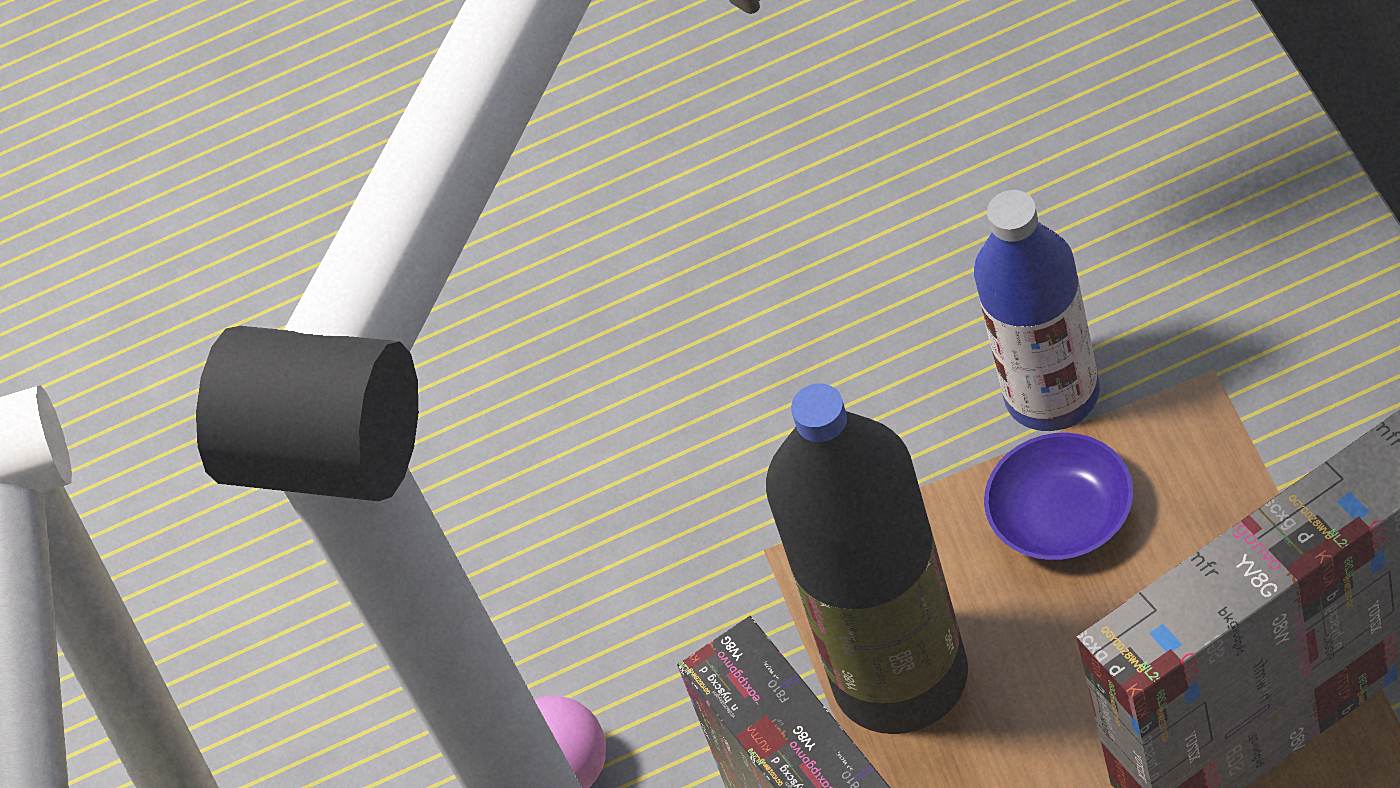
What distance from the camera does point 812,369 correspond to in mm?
2757

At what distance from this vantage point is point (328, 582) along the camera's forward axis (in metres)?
2.738

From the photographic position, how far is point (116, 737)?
238.3 centimetres

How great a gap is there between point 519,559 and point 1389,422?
23.86 inches

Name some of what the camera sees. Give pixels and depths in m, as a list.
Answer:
- bottle (1035, 317): 2.587 m

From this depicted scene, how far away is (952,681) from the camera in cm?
257.6

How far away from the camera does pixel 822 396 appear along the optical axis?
2.364m

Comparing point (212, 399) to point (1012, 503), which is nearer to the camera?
point (212, 399)

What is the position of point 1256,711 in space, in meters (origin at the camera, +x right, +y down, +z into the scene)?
(0.332, 0.190, 2.463)

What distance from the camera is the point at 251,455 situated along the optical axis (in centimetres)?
186.1

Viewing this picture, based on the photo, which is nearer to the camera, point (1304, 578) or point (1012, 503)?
point (1304, 578)

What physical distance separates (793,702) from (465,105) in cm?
45.2

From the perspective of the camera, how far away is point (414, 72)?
2.968 m

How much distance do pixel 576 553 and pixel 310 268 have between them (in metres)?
0.323

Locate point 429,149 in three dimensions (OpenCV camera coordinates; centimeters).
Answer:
(-13.0, -11.7, 197.8)

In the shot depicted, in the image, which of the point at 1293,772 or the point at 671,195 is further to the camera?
the point at 671,195

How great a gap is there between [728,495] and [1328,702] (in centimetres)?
43.5

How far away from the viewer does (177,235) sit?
2.927m
